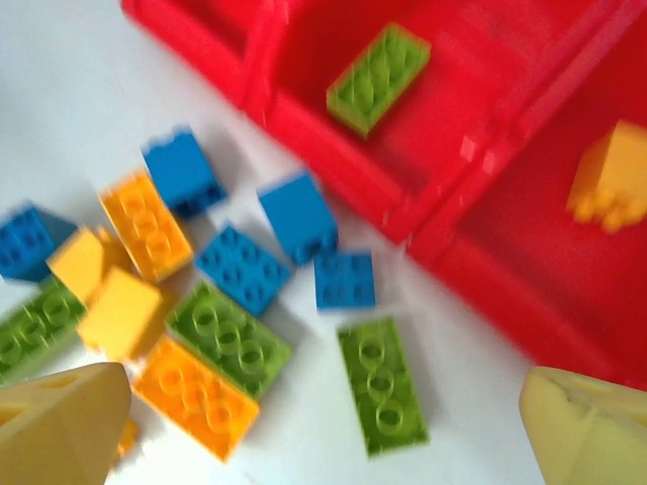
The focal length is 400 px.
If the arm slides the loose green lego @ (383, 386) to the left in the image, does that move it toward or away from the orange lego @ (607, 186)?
Away from
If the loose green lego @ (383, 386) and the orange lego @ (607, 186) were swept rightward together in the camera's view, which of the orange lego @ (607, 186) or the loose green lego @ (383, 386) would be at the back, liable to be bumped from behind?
The loose green lego
